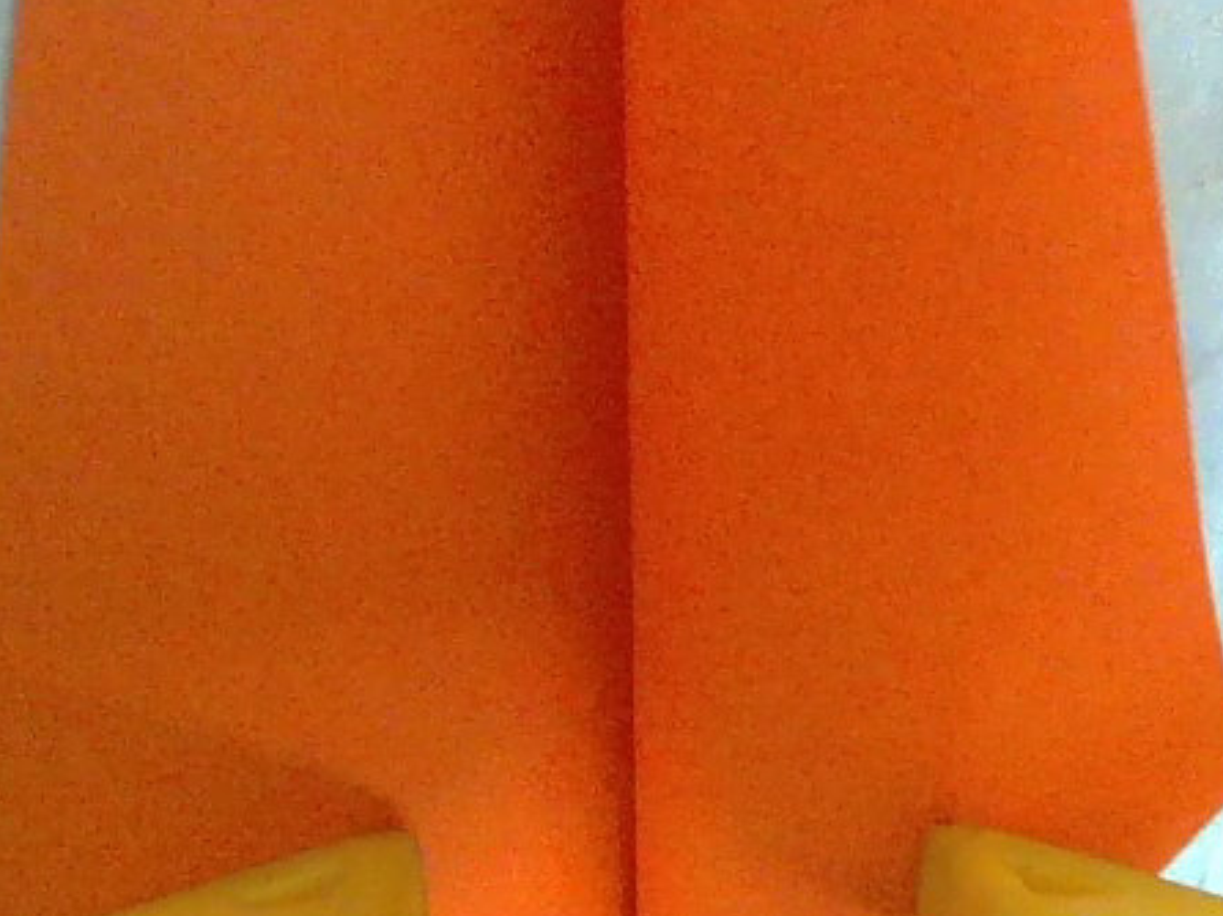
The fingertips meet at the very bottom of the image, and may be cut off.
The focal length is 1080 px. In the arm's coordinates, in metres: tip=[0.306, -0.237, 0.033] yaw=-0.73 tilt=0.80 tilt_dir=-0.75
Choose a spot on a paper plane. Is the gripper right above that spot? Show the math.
Paper plane: at (621, 366)
Spot straight below the gripper: (573, 817)
Offset right in the picture ≈ 0.010 m
Offset up in the picture ≈ 0.041 m
Picture right, in the arm's axes = (cos(yaw), sin(yaw)) = (cos(-0.73), sin(-0.73)) = (0.745, -0.667)
Picture up, in the arm's axes = (-sin(yaw), cos(yaw)) = (0.667, 0.745)
Move = offset right · picture right + offset up · picture up = 0.010 · (0.745, -0.667) + 0.041 · (0.667, 0.745) = (0.035, 0.024) m
New position = tip + move = (0.306, -0.237) + (0.035, 0.024) = (0.341, -0.213) m
Length of the move = √(0.035² + 0.024²) = 0.042 m
Lined up (within 0.02 m)? 0.042 ≥ 0.02, so no
